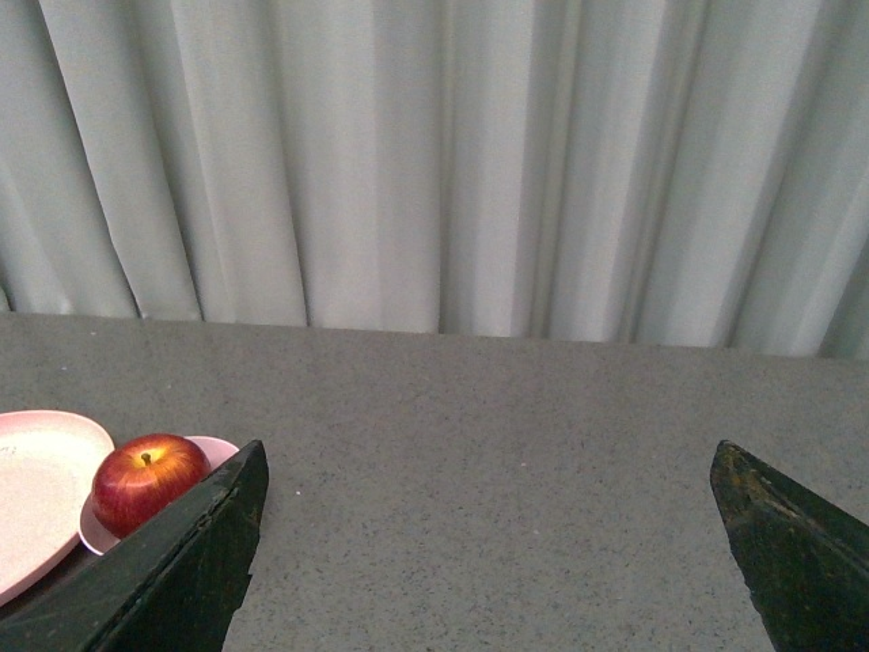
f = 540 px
Would the jaws have to travel up or down in the wrist-cam image to be aimed directly at the apple at (155, 467)?
Answer:
down
So is the apple at (155, 467) left of the fingers, or right of them?
Answer:
left
Distance from the jaw tips to the apple at (155, 467) along the approach axis (centimeters)?
Answer:
21.0
